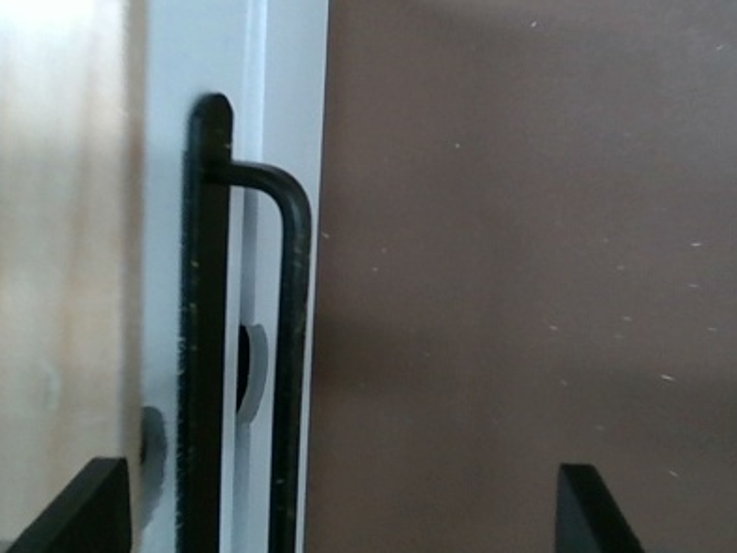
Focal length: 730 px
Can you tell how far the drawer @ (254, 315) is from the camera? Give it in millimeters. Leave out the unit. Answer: 251
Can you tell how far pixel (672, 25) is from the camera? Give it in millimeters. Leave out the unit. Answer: 337
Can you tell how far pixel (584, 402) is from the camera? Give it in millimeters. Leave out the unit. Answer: 383
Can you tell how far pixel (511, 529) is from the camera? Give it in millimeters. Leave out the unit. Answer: 405
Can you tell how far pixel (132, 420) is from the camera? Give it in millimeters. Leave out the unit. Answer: 192
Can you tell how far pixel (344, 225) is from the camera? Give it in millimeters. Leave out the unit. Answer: 385
